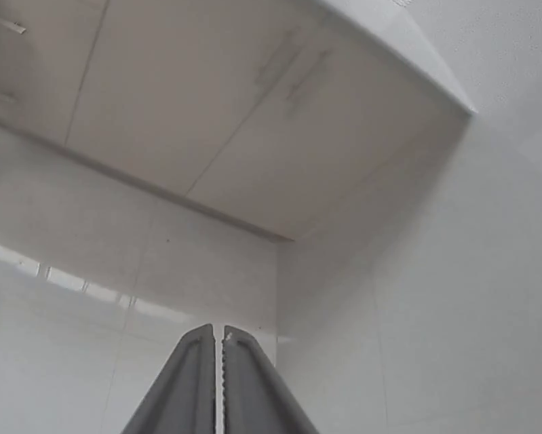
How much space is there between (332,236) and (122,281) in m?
0.616

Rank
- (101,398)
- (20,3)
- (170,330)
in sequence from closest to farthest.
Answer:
1. (20,3)
2. (101,398)
3. (170,330)

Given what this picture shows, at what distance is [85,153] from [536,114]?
1.082 m

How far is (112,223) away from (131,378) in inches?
17.11

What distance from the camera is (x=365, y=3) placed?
0.705m

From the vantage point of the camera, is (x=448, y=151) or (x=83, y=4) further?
(x=448, y=151)

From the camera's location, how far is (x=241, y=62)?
0.654 meters

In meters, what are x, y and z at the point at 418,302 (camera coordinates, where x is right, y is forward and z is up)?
(0.314, 0.742, -0.187)

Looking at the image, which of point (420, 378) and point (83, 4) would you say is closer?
point (83, 4)

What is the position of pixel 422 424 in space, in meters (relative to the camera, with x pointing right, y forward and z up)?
(0.295, 0.625, -0.401)

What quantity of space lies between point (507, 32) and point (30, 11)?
107.6 centimetres

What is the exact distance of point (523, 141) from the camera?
62.3 cm

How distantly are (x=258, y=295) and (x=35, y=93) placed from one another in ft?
2.934

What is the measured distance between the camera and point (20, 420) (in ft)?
2.001

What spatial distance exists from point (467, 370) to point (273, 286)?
2.335ft

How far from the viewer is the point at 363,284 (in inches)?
35.28

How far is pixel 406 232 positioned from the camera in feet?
2.719

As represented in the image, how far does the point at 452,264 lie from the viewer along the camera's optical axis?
0.701m

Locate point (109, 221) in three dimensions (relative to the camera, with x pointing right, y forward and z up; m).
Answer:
(-0.468, 0.965, -0.024)

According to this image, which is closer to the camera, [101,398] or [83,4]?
[83,4]

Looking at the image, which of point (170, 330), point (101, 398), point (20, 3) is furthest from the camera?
point (170, 330)

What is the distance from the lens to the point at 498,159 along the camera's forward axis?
0.664 meters

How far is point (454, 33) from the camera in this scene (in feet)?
2.743
